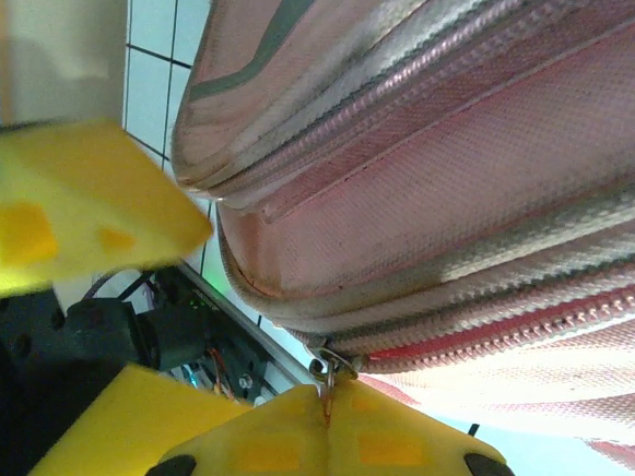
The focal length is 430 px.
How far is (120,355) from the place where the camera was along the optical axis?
0.364 m

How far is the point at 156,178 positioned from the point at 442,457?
0.071 metres

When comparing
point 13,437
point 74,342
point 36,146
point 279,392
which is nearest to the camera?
point 36,146

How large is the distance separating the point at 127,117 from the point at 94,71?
0.327 feet

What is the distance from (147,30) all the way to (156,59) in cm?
3.7

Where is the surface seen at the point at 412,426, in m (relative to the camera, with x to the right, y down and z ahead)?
(0.016, 0.031, 0.070)

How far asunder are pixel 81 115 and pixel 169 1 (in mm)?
239

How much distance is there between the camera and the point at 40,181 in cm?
7.1

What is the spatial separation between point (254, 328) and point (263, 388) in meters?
0.059

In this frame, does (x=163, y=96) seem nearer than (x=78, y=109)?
Yes

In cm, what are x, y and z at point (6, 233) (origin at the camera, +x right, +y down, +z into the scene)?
(-5.3, -0.1, 7.2)

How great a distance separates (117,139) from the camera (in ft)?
0.288

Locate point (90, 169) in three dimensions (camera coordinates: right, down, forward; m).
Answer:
(-0.041, -0.012, 0.077)

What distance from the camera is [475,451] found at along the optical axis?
0.062 meters

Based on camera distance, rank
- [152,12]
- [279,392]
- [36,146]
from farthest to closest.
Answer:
[152,12], [279,392], [36,146]

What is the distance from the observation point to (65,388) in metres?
0.139

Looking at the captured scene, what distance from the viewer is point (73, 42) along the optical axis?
53.7cm

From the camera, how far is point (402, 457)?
0.203 ft

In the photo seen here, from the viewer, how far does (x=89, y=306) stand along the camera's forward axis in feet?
1.235

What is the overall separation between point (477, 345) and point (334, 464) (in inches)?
1.33

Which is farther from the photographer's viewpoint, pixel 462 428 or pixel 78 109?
pixel 78 109

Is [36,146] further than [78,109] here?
No

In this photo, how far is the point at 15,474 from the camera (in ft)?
0.351
